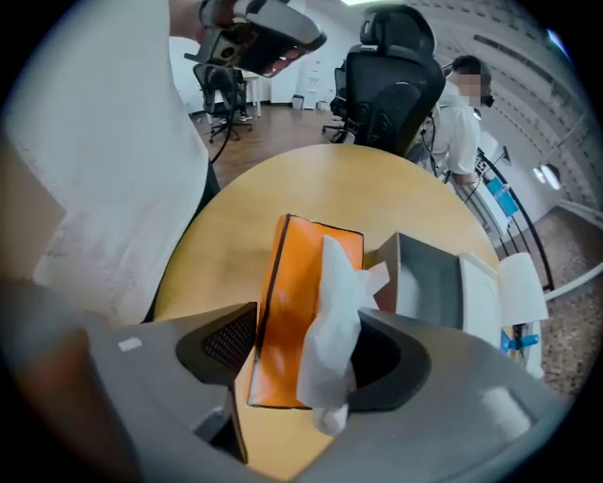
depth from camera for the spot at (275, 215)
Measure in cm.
21.1
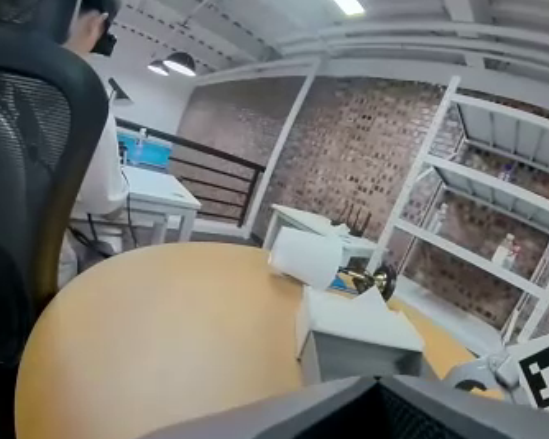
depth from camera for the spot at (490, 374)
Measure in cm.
15.6
